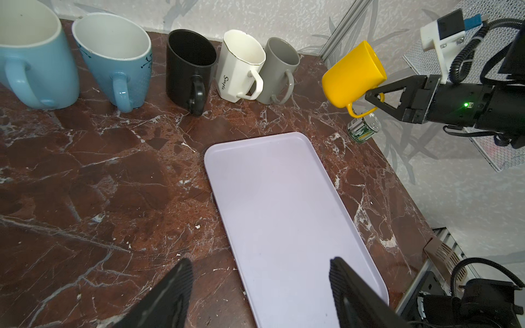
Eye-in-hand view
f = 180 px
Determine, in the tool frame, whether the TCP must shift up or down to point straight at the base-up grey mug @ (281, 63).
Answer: Up
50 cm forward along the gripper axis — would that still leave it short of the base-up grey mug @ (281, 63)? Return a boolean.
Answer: False
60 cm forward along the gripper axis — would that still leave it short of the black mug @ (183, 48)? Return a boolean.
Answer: False
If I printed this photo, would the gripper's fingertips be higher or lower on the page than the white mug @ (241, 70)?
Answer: Lower
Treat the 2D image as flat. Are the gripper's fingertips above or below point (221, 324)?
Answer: Above
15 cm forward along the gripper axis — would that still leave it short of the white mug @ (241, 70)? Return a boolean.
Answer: True
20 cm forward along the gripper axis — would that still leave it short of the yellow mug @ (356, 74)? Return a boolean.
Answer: True
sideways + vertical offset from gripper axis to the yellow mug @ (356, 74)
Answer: Right: 17.8 cm and up: 7.3 cm
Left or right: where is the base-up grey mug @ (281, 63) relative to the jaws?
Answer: Right
